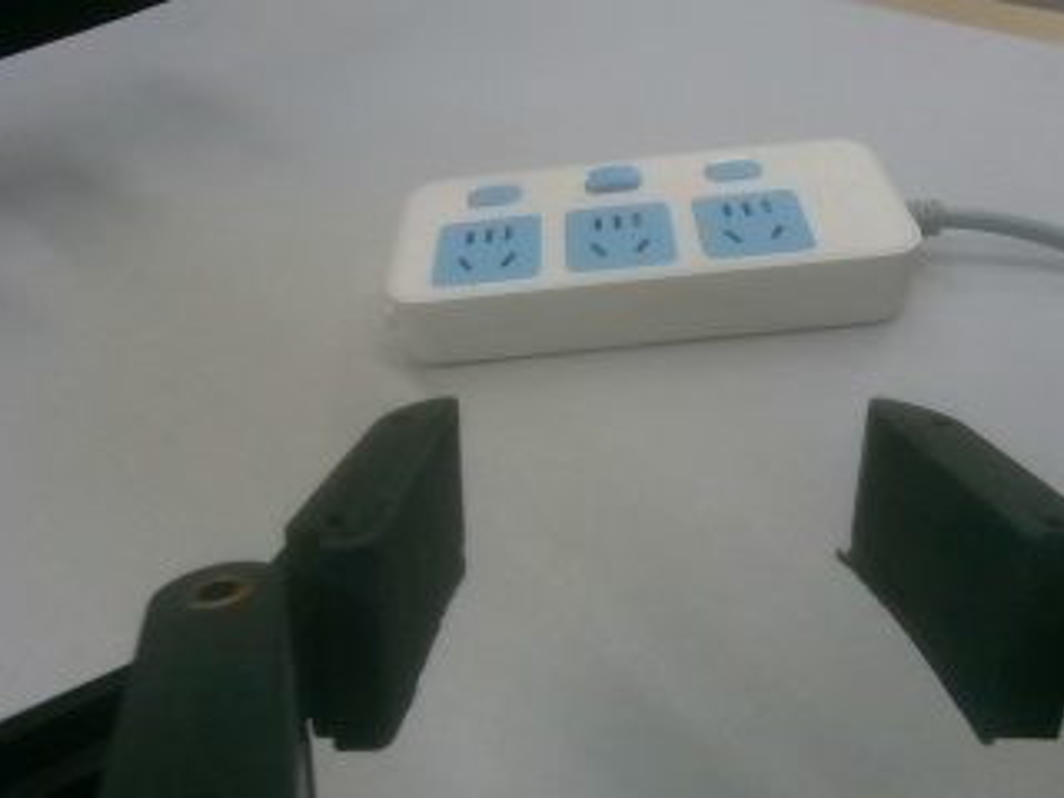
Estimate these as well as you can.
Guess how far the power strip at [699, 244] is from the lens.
About 22.5 centimetres.
